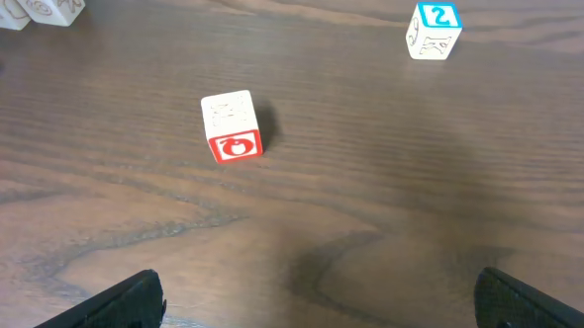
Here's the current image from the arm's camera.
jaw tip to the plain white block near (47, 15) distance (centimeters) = 30.5
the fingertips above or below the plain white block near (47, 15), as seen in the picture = below
